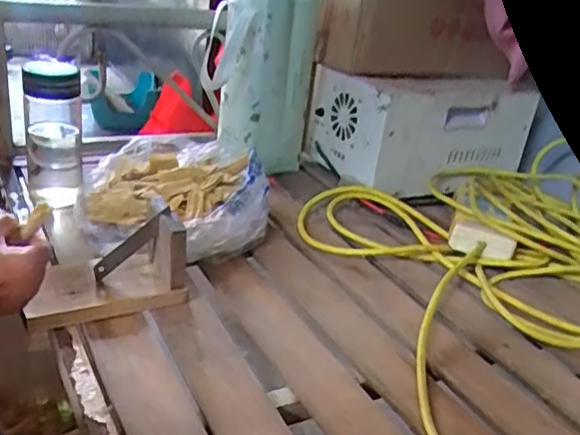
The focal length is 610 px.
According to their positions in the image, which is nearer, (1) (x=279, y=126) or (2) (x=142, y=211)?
(2) (x=142, y=211)

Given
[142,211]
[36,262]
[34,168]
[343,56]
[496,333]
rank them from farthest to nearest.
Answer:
[343,56], [34,168], [142,211], [496,333], [36,262]

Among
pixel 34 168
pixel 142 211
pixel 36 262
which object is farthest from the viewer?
pixel 34 168

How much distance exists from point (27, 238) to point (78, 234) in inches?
7.54

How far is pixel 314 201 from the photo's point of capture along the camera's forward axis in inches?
34.51

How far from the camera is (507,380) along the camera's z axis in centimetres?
60.6

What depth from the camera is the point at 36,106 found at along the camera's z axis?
0.756m

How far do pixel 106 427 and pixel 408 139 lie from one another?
610 millimetres

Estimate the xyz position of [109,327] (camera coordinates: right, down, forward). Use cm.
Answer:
(-17.5, 10.7, 58.7)

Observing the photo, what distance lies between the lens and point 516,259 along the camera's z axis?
77.5 cm

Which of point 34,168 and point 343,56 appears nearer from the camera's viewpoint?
point 34,168

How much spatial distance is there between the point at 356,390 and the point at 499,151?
2.001 feet

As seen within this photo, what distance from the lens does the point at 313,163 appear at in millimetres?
1076

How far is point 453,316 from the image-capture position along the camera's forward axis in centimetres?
68.9

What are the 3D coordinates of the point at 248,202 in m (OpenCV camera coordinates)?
(-0.053, -0.020, 0.781)

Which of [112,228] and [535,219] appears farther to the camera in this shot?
[535,219]

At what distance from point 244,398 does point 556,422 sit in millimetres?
284

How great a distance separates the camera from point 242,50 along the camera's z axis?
924 mm

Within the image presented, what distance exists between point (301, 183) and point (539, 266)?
1.393ft

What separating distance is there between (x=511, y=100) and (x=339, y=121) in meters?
0.276

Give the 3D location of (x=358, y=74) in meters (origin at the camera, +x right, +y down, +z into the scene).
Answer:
(0.104, -0.217, 0.942)

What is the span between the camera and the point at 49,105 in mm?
756

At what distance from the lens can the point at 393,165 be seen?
918mm
